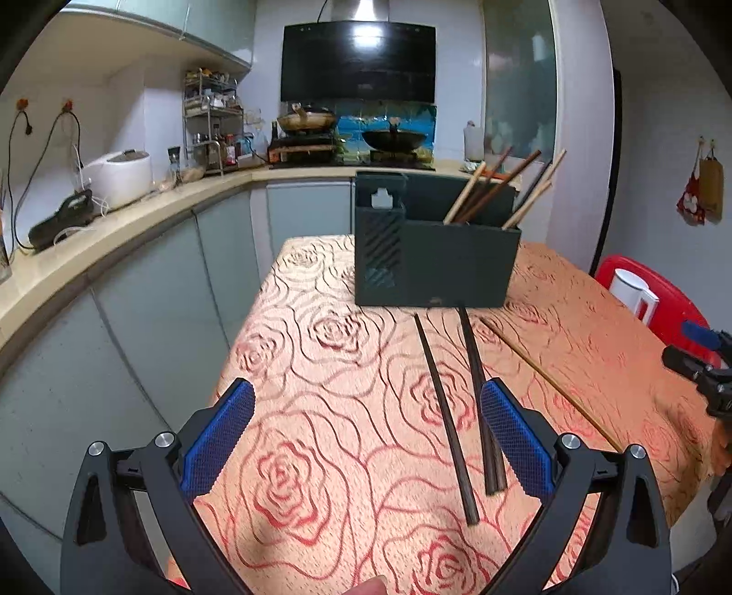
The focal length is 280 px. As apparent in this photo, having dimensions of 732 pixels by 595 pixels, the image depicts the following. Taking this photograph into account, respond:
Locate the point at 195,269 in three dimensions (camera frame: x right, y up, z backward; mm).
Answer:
(-510, 101, -731)

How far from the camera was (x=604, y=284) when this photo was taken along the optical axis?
75.2cm

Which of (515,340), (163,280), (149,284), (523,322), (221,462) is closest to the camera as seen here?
(221,462)

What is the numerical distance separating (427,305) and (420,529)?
0.895 ft

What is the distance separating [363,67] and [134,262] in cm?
144.8

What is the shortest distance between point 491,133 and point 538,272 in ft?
4.251

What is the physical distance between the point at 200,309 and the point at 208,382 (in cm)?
24.5

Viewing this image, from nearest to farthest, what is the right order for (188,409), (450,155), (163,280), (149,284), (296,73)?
(149,284)
(163,280)
(188,409)
(296,73)
(450,155)

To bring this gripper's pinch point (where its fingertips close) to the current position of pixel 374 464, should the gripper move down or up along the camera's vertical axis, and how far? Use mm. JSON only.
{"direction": "down", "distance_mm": 82}

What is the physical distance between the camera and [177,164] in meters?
0.888

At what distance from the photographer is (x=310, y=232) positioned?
3.942 feet

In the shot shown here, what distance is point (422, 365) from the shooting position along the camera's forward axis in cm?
27.4

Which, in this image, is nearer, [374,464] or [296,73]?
[374,464]

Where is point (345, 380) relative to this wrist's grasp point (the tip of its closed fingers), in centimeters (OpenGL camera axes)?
(-1.8, -3.7, -12.4)

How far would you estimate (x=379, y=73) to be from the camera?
45.18 inches

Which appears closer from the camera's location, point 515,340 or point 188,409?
point 515,340

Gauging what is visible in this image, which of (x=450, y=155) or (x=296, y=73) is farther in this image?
(x=450, y=155)

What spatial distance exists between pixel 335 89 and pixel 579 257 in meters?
1.470

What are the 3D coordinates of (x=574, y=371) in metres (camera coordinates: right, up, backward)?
(0.240, -0.078, -0.251)

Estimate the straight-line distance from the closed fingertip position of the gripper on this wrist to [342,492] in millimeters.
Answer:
100

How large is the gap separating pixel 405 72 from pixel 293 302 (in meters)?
1.512

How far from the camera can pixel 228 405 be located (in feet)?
0.289

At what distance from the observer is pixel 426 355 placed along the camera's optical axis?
0.929ft

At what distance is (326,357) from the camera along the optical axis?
281 millimetres

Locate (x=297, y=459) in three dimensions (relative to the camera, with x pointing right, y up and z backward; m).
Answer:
(-0.050, -0.115, -0.182)

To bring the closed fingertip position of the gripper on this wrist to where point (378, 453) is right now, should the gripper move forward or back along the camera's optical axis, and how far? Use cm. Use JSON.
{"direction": "forward", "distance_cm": 5.9}

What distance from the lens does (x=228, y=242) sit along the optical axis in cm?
94.2
